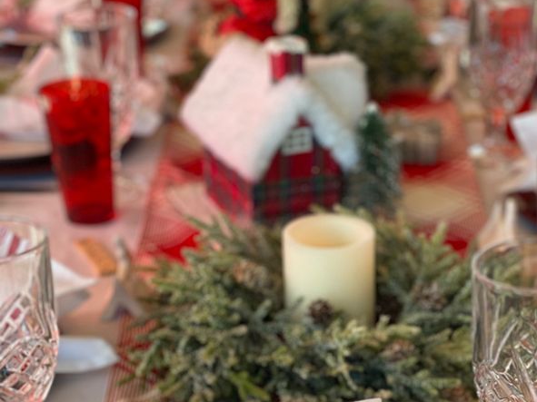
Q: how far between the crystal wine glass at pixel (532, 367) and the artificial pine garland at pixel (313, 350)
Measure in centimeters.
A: About 23 cm
